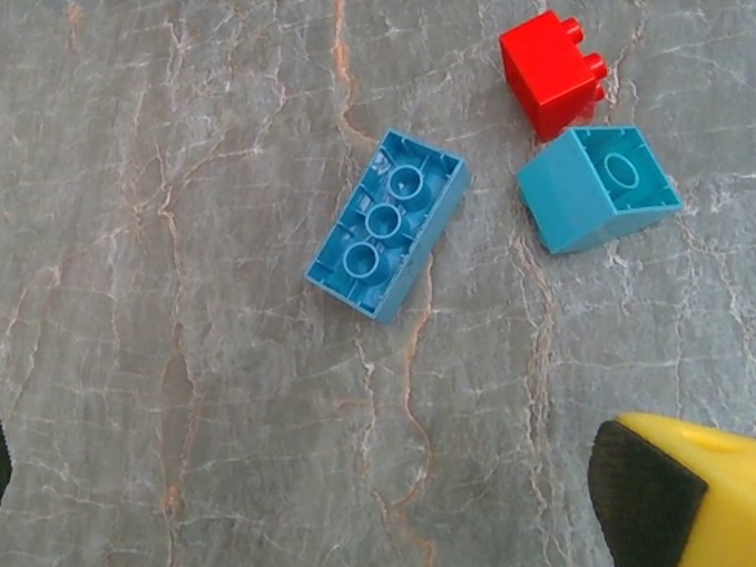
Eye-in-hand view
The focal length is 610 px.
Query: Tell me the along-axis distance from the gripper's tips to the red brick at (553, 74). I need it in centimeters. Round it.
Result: 13 cm
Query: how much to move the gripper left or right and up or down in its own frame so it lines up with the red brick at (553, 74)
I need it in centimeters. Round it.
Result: right by 8 cm and up by 3 cm
